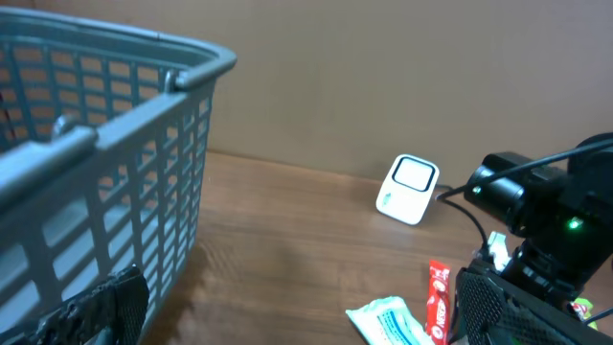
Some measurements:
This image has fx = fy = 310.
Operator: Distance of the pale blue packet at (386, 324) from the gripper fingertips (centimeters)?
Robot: 32.4 centimeters
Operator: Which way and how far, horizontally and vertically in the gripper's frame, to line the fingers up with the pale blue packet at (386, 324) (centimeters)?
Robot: right: 9.4 centimeters, down: 25.1 centimeters
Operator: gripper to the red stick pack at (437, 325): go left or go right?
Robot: right
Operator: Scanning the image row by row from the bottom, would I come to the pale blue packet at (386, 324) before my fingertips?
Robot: yes
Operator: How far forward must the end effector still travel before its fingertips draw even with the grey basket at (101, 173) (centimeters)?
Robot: 6.5 centimeters
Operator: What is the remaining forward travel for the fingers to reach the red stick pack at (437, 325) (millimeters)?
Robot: 200 millimeters
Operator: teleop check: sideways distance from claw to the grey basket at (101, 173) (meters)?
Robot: left: 0.101 meters
